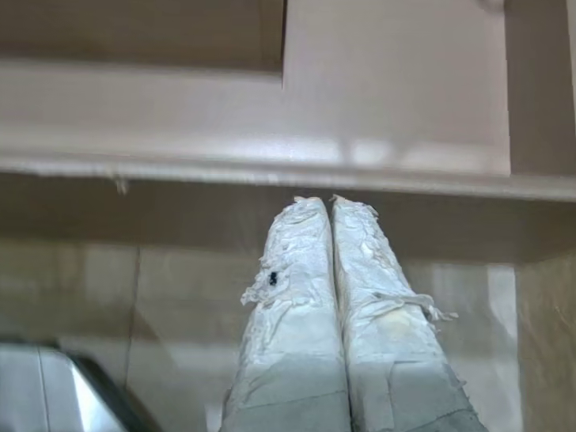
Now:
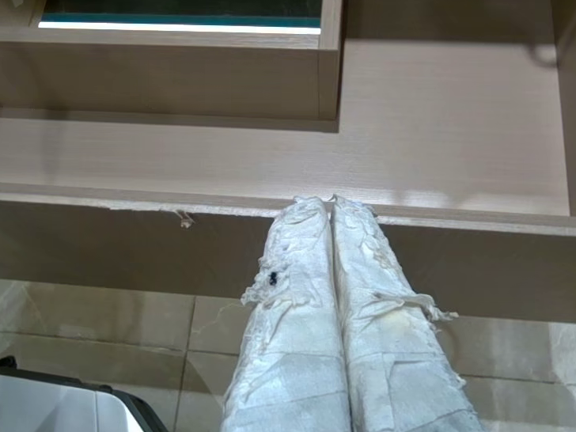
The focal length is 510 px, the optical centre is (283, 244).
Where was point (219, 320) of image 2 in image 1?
[166, 268]
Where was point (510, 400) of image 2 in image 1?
[449, 336]
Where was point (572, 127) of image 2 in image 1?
[515, 75]
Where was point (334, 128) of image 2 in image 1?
[278, 74]
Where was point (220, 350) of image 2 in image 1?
[169, 298]
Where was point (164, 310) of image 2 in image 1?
[108, 261]
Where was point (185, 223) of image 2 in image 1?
[122, 188]
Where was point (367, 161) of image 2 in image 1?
[313, 108]
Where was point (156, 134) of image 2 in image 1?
[87, 79]
